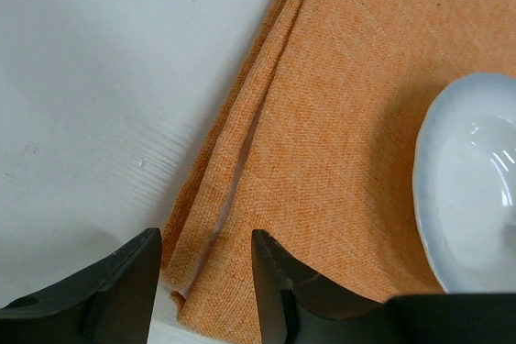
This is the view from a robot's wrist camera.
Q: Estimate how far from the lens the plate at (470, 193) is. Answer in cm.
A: 27.1
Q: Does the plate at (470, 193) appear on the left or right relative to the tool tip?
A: right
